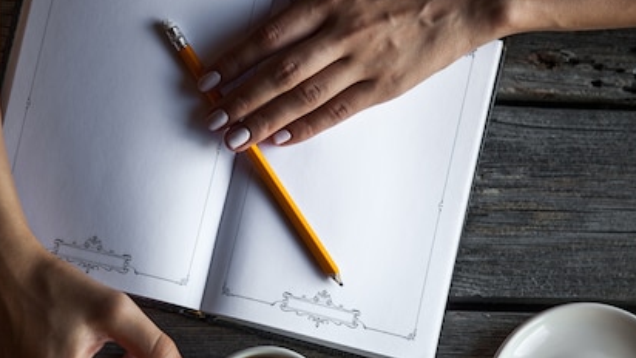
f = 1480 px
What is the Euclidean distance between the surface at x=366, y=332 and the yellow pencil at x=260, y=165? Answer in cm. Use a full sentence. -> Taking depth into account, the surface at x=366, y=332 and the yellow pencil at x=260, y=165 are 11 centimetres apart.
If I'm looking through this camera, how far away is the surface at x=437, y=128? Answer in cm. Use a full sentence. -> The estimated depth of the surface at x=437, y=128 from the camera is 87 centimetres.
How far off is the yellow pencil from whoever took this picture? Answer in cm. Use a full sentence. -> The range from the camera to the yellow pencil is 85 centimetres.
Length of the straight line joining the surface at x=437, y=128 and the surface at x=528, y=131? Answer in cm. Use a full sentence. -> The distance separating the surface at x=437, y=128 and the surface at x=528, y=131 is roughly 6 centimetres.
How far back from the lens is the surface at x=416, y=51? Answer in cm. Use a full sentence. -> The distance from the camera to the surface at x=416, y=51 is 86 centimetres.
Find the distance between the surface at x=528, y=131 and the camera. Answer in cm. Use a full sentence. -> Relative to the camera, the surface at x=528, y=131 sits at a depth of 90 centimetres.
